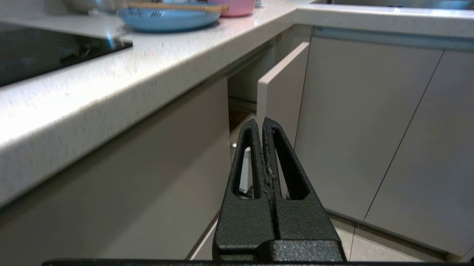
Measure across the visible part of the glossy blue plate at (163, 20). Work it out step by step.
True size ≈ 16.0 cm
Opposite edges: (120, 18), (213, 23)
Size in the image = √((213 − 120)² + (23 − 18)²) = 93 px
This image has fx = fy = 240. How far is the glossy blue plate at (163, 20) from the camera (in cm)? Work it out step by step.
Depth = focal length × true size / size in the image = 240 × 16.0 / 93 = 41.3 cm
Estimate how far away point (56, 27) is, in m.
0.435
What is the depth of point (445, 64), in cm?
57.5
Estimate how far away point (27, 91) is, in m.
0.224
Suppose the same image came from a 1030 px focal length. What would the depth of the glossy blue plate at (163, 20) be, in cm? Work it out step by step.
Depth = focal length × true size / size in the image = 1030 × 16.0 / 93 = 177.2 cm
